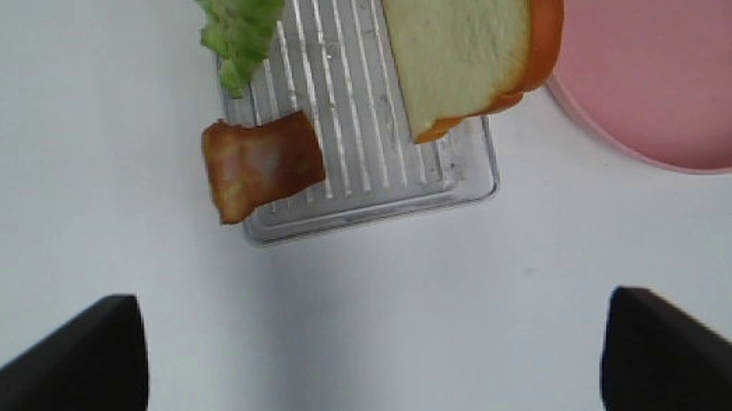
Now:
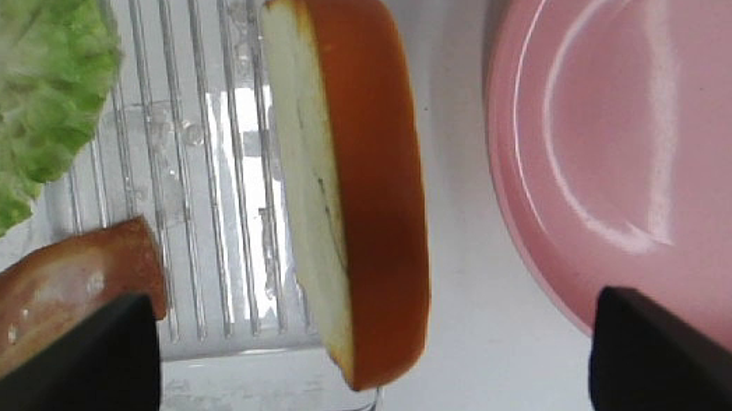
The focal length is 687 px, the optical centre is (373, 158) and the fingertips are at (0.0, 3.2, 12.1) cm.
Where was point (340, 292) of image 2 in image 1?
[512, 29]
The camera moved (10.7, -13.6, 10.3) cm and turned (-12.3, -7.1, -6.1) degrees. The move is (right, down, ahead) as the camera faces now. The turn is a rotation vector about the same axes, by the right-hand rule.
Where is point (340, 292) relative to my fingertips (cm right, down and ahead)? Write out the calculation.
Same point in image 1: (512, 29)
Lens distortion: small
Corrected for the turn = (512, 29) rotated by (12.3, 7.1, 6.1) degrees = (639, -118)
Parallax in y = -118 - 292 = -410 px
Pixels from centre = -118 - 158 = -276 px
Depth = (focal length * move down - pixels from centre * move ahead) / parallax = (687 * (-13.6) - (-276) * 10.3) / (-410) = (-9343.2 - (-2842.8)) / (-410) = -6500.4 / (-410) = 15.9 cm
Right of the camera = (x - centre x) * depth / focal length = (340 - 373) * 15.9 / 687 = -0.8 cm
Down from the camera = (y - centre y) * depth / focal length = (292 - 158) * 15.9 / 687 = 3.1 cm
Offset = (right, down, depth) - fingertips = (-0.8, 3.1, 15.9) - (0.0, 3.2, 12.1) = (-0.8, -0.1, 3.8) cm
Is that point where the fingertips would close? no
